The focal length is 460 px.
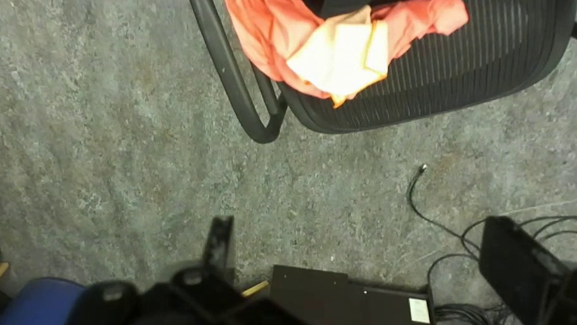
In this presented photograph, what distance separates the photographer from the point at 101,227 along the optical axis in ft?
6.150

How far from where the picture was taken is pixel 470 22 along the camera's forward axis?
826mm

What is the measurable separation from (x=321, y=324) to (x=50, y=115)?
124.7cm

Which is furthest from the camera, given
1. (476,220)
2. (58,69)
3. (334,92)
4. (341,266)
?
(341,266)

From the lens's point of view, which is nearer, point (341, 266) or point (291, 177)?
point (291, 177)

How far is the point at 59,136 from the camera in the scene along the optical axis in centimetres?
163.5

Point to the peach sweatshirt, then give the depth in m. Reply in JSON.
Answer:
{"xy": [267, 25], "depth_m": 0.759}

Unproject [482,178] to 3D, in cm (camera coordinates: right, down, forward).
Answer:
(63.3, 5.4, 152.8)

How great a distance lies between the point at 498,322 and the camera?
1.836 metres

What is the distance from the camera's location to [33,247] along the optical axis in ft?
6.522

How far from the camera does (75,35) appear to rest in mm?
1413

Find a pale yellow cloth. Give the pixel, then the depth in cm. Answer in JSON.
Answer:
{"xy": [342, 56], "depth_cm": 71.5}

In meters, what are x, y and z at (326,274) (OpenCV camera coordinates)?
(0.154, 0.458, 1.858)

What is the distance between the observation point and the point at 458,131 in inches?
56.81

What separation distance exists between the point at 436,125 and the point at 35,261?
5.966 ft

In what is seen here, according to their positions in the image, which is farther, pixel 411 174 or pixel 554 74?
pixel 411 174

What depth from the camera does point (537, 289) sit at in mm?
129

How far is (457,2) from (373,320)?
129.8cm

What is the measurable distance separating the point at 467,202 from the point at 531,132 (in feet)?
1.012
